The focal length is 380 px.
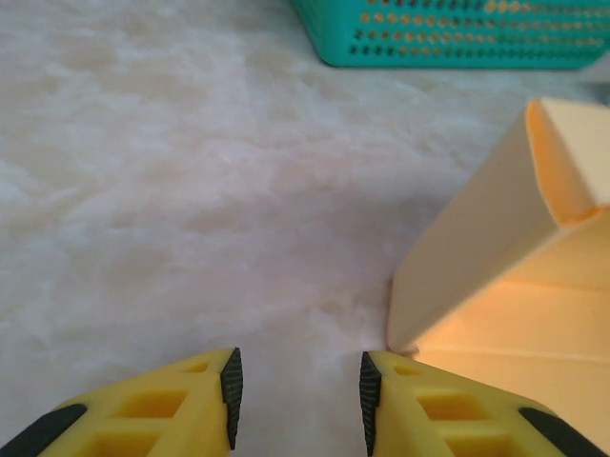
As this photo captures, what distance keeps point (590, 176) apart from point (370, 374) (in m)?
0.066

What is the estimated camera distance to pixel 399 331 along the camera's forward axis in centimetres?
15.3

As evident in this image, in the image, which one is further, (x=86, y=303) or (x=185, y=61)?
(x=185, y=61)

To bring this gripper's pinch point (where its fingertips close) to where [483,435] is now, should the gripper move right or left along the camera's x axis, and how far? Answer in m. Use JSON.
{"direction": "right", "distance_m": 0.028}

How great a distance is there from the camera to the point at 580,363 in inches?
6.67

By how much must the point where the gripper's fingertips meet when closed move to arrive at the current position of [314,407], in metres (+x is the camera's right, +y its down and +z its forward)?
(0.005, 0.034, 0.051)

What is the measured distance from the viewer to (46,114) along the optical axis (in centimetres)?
22.9

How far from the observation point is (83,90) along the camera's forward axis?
24.7 cm

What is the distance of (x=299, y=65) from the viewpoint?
0.303 metres

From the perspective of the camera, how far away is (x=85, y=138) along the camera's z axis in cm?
22.0

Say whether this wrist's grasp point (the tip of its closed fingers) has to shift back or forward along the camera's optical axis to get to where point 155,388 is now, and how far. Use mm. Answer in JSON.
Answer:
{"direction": "back", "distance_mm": 23}

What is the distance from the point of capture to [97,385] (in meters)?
0.140

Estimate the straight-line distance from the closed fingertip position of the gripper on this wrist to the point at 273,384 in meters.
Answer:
0.061

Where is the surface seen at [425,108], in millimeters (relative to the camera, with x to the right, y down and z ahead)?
(98, -96, 288)

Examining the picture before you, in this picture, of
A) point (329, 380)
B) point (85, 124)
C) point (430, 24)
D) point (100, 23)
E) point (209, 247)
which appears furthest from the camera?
point (100, 23)

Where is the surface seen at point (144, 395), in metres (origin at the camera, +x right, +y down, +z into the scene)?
(-0.029, 0.031, 0.071)

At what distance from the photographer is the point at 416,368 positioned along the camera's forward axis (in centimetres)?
8.0

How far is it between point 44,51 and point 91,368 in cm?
24.7

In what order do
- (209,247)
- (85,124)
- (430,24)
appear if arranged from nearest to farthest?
1. (209,247)
2. (85,124)
3. (430,24)

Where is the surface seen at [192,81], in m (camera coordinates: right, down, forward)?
(-0.077, -0.109, 0.270)

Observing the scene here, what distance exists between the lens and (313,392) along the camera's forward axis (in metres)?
0.148

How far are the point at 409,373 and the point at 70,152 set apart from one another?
216 mm

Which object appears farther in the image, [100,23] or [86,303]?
[100,23]

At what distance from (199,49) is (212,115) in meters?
0.089

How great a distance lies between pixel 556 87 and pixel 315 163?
0.266 m

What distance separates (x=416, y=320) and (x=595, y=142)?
0.080 meters

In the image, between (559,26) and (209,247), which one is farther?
(559,26)
